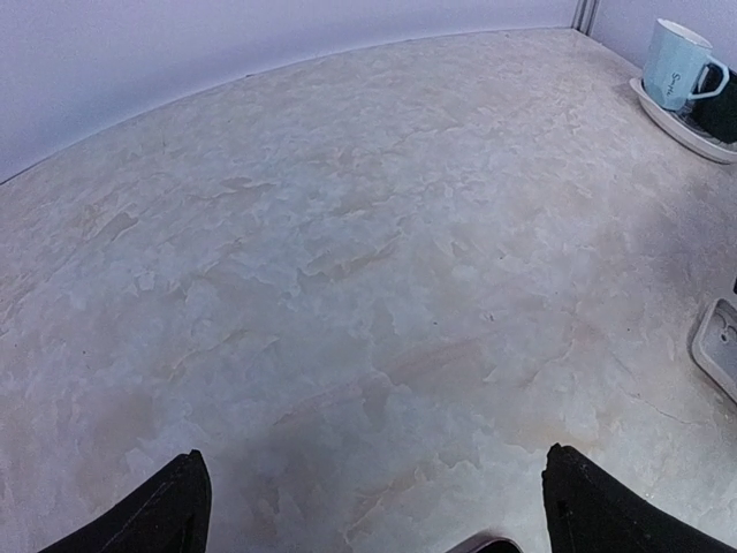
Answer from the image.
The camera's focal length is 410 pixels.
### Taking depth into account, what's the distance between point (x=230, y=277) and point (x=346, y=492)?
around 16.1 cm

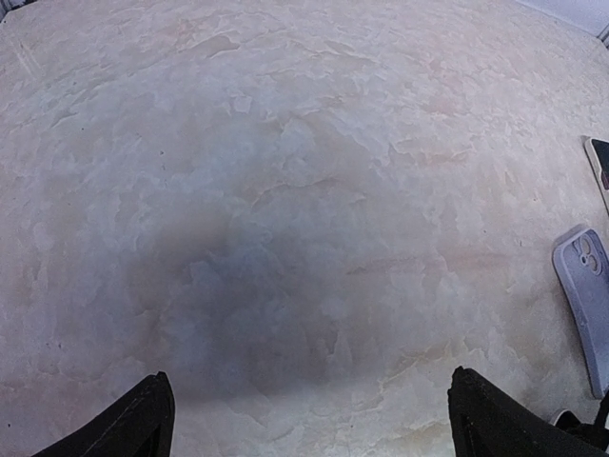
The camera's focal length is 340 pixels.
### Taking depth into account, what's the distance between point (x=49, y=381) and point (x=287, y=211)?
around 19.7 cm

